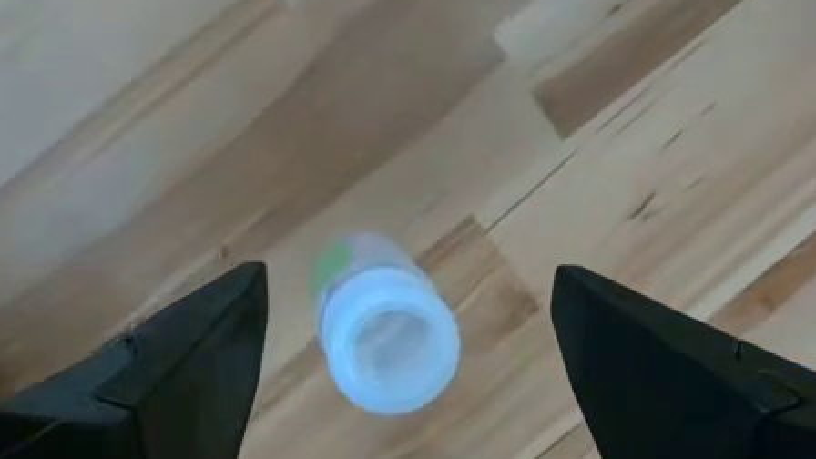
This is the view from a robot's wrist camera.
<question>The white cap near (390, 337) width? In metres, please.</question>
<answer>0.031</answer>
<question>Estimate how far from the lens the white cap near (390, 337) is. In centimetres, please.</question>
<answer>14.4</answer>
